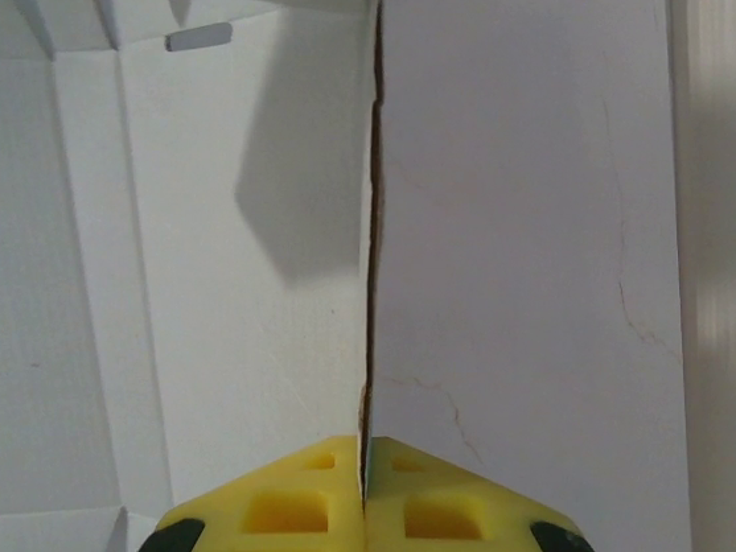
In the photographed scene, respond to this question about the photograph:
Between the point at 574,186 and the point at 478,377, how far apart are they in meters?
0.156

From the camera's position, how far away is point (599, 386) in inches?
16.21

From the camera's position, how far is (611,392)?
1.370 ft

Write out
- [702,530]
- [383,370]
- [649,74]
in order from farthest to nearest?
[702,530] → [649,74] → [383,370]

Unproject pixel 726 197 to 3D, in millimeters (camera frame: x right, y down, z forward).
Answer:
(285, -63, 416)

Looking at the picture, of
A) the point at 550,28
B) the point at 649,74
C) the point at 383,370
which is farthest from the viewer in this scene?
the point at 649,74

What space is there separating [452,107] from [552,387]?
0.218 meters

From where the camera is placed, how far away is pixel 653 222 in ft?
1.380

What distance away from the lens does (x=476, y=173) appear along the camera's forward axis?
349 millimetres

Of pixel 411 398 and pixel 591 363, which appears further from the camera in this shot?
pixel 591 363

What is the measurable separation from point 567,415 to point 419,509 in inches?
14.48

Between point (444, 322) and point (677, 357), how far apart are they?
0.777 feet

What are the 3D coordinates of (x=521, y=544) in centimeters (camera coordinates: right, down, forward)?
(1.7, 3.1, 5.9)

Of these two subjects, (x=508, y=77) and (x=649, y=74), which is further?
(x=649, y=74)

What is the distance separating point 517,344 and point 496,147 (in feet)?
0.457

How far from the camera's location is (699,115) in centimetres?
42.3

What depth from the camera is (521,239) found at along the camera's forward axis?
0.369 metres

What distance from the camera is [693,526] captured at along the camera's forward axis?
482 mm

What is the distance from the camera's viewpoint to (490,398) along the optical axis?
0.370 meters

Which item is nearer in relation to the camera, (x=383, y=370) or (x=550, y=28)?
(x=383, y=370)

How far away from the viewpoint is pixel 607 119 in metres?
0.392

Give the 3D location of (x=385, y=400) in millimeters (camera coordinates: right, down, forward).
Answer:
(11, 81, 335)

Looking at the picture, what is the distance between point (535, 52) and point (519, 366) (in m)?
0.222
